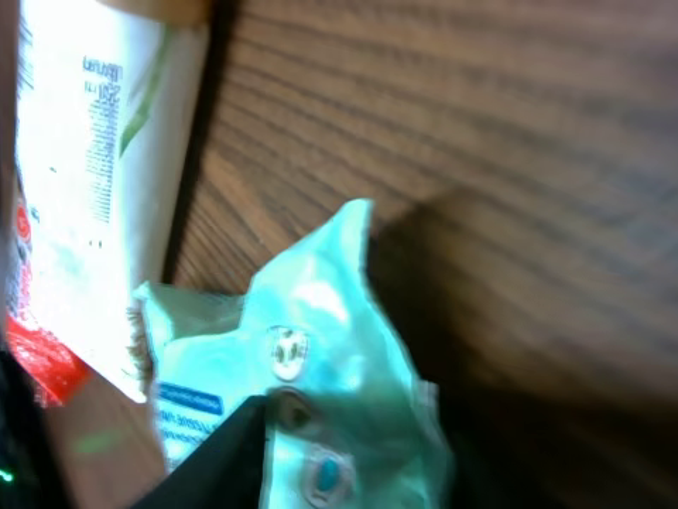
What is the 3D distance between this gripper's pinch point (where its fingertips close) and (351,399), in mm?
14

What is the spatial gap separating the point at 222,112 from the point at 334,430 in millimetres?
116

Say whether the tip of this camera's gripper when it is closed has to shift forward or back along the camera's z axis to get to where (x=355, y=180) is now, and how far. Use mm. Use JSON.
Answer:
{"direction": "forward", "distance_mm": 22}

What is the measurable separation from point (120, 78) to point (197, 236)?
65 millimetres

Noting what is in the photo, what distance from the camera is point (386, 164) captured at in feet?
0.360

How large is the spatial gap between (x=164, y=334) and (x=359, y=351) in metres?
0.067

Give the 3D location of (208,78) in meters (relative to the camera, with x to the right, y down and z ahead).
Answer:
(-0.046, -0.062, 0.161)

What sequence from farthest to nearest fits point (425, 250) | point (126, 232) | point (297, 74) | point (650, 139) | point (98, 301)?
point (98, 301)
point (126, 232)
point (297, 74)
point (425, 250)
point (650, 139)

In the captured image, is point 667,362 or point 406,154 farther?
point 406,154

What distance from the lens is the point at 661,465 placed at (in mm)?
75

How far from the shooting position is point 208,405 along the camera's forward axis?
11.4 centimetres

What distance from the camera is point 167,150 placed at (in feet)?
0.510

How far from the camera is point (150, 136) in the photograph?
148mm

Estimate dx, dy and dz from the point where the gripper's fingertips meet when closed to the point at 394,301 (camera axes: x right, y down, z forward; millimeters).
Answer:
(11, -23, 18)

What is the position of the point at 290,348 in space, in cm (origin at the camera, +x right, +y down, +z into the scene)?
(-1.0, 1.9, 9.1)

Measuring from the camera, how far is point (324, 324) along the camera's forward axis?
8.7 cm

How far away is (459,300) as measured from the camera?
10.0 cm

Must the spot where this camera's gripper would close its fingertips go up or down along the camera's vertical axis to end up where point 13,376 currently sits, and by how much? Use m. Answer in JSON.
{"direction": "down", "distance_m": 0.087}

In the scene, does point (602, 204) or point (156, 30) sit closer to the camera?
point (602, 204)

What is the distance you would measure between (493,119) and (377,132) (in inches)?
1.18

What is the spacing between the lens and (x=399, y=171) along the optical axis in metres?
0.107

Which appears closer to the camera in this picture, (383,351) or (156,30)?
(383,351)

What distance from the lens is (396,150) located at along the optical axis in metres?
0.107

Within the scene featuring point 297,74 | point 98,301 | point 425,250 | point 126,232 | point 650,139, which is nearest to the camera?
point 650,139

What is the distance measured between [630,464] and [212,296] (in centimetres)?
13.0

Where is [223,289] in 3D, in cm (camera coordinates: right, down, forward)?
(-4.2, 1.3, 17.1)

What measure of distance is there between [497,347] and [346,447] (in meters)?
0.037
